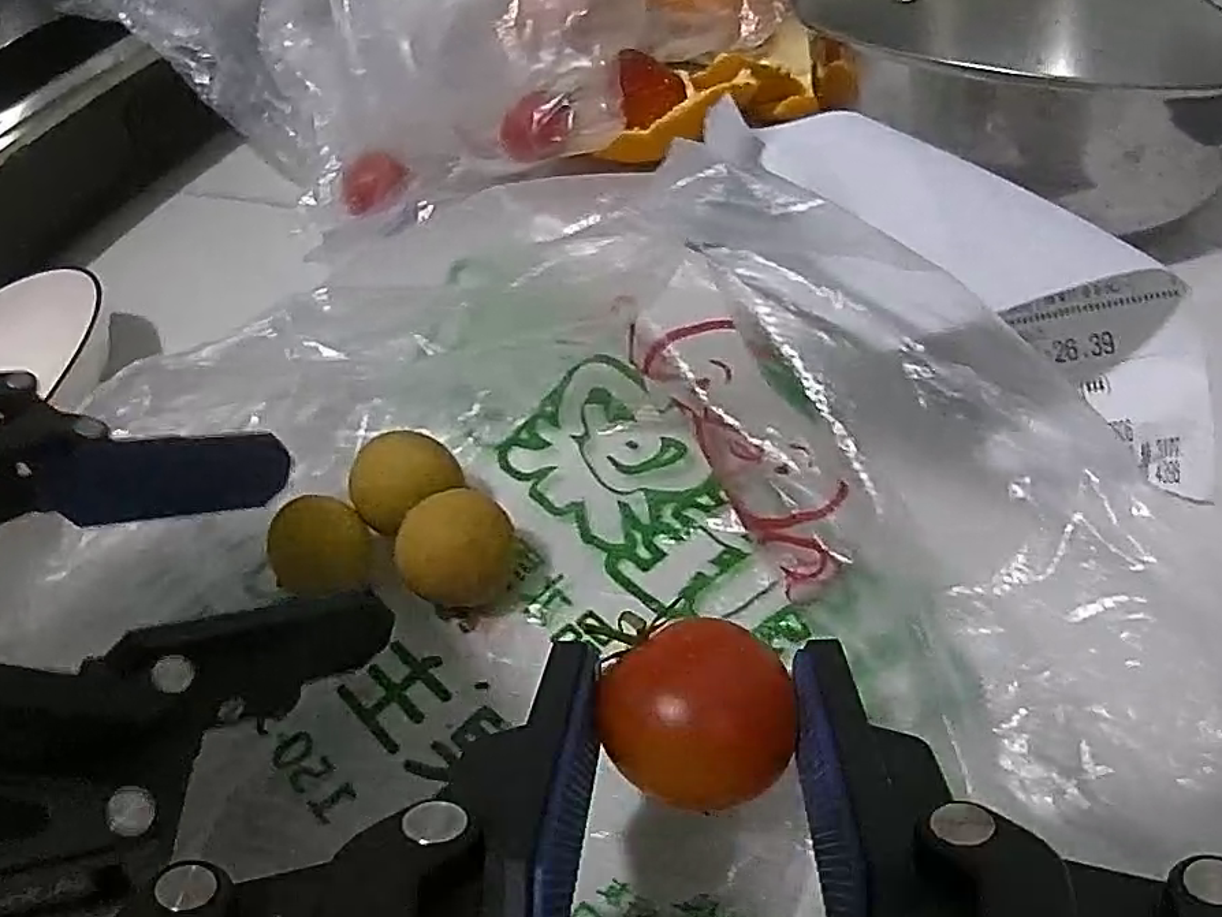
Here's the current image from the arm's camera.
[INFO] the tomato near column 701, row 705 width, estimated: 2.7 cm
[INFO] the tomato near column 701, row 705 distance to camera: 10.7 cm
